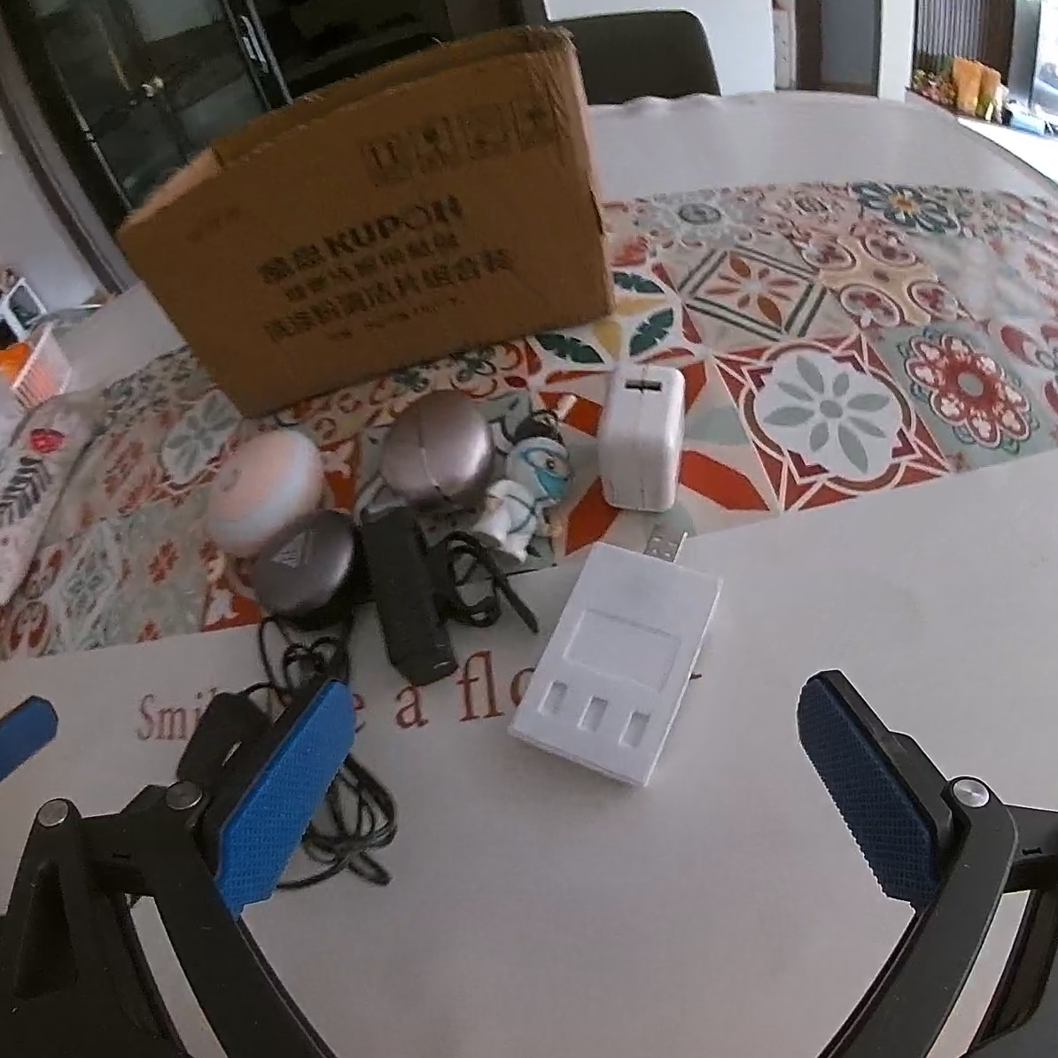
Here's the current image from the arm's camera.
In this image, is the white cube plug at (642, 439) narrower than 4.8 centimetres? Yes or no?
=> Yes
is the white battery charger at (620, 665) over 3.6 centimetres wide
Yes or no?
=> Yes
Depth to the small figurine at (532, 488), please. In centimetres, please. Leave out the unit.
=> 20.9
depth of the white cube plug at (642, 439)
In centimetres, please. Leave out the unit.
=> 18.5
What depth does the camera see the white battery charger at (620, 665) at (centimetres)? Leave out the unit.
=> 17.4
nearer the camera? the table at (877, 586) or the patterned runner at (833, 408)
=> table
How long is the white cube plug at (642, 439) from one end to the other (centimetres)? Leave out the unit.
=> 5.6
What is the true 3D distance from the small figurine at (532, 488) to the white battery charger at (620, 665) (centimetres)? Leave out the unit.
=> 7.6
